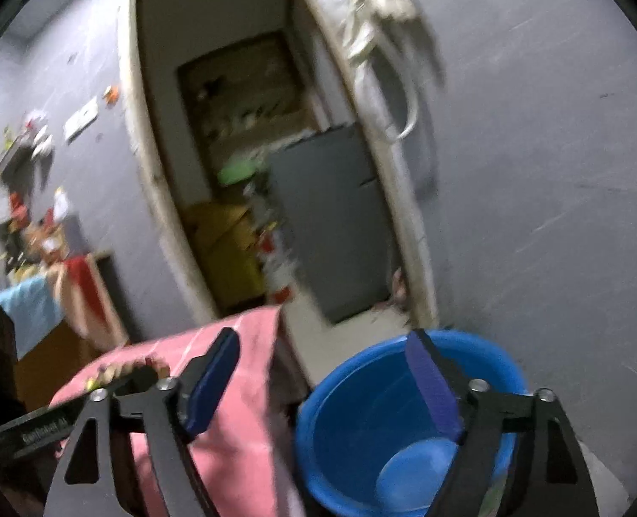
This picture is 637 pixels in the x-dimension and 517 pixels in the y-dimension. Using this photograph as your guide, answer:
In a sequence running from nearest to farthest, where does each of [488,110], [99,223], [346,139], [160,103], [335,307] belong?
[488,110], [99,223], [346,139], [335,307], [160,103]

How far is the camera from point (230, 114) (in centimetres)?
174.0

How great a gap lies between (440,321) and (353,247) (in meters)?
0.50

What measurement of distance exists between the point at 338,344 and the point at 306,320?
1.072 ft

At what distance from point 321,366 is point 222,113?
189.4 centimetres

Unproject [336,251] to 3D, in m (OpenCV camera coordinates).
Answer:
(0.078, -0.033, 1.149)

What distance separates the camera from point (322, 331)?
4.078ft

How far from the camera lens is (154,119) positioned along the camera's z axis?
690 millimetres

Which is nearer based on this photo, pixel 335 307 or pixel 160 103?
pixel 335 307

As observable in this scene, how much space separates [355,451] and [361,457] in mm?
26

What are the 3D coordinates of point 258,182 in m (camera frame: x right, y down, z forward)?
(-0.392, -0.495, 1.619)

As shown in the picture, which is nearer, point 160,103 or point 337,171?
point 337,171

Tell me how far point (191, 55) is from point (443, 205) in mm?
2237

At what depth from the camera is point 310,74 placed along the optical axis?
1.59m

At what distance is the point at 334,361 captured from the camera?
100.4 centimetres

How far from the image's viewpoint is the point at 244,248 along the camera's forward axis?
164.9 cm

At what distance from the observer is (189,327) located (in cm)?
76.4

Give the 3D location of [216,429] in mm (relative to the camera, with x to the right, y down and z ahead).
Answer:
(-93, 156, 188)

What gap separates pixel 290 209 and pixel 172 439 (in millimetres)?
1057

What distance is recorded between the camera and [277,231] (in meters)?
1.70

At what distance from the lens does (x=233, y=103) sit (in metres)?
1.73

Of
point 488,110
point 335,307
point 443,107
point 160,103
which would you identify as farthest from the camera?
point 160,103

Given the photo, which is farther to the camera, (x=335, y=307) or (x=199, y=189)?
(x=199, y=189)
